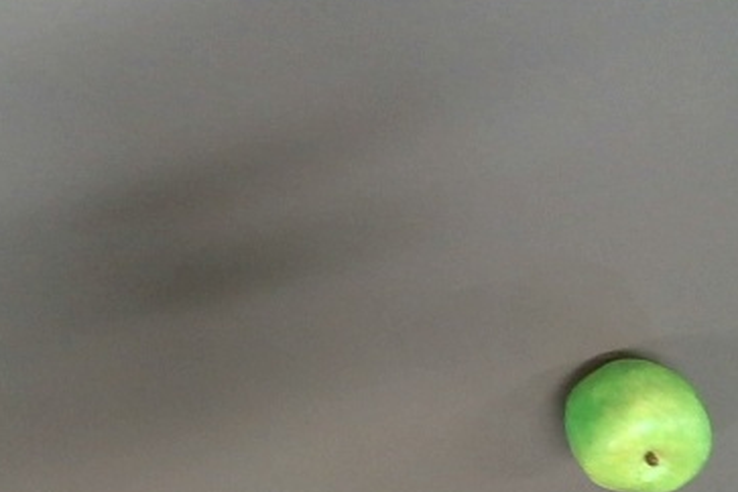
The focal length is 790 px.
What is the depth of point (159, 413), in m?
0.523
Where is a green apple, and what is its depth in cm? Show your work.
Location: (639, 432)
Edges: (566, 425), (710, 425)
Size in the image = 710 - 566 = 144 px
Actual size: about 8.1 cm
Depth = focal length * actual size / size in the image = 790 * 8.1 / 144 = 44.4 cm
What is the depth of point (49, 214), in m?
0.452
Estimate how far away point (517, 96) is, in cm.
41.8
